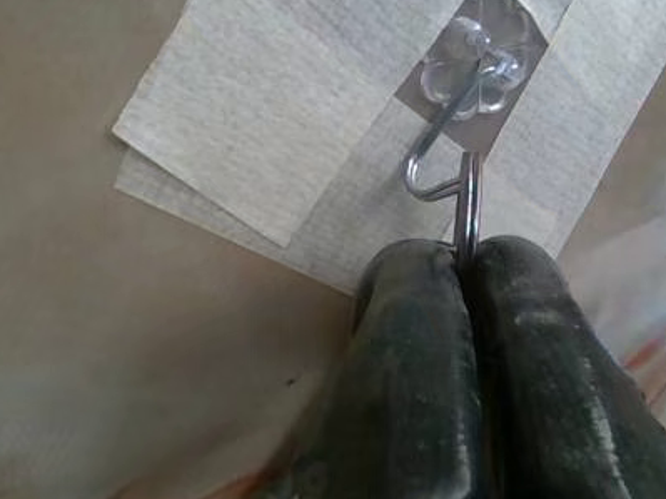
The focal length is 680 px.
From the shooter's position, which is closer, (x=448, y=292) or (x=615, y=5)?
(x=448, y=292)

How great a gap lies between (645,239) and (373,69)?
0.090 meters

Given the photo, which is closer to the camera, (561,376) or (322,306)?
(561,376)

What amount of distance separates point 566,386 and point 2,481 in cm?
8.0

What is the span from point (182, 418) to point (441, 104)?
0.065m

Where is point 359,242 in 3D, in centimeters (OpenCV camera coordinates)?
(0.4, -0.1, 11.2)

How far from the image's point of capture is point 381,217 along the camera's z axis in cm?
11.2

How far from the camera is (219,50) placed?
0.089 m

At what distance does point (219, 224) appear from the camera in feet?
0.323

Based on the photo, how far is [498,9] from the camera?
0.106 meters

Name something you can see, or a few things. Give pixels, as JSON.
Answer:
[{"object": "thin metal key ring", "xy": [468, 207]}]

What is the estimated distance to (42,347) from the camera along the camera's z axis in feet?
0.310

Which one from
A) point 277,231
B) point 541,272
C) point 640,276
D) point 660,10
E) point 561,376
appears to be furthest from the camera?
point 640,276

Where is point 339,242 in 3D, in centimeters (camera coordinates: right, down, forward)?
(0.1, -0.1, 11.0)

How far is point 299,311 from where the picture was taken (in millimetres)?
111

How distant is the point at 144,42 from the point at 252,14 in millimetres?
15

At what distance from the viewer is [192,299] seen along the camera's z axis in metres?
0.101

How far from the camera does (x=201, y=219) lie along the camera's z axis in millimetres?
97
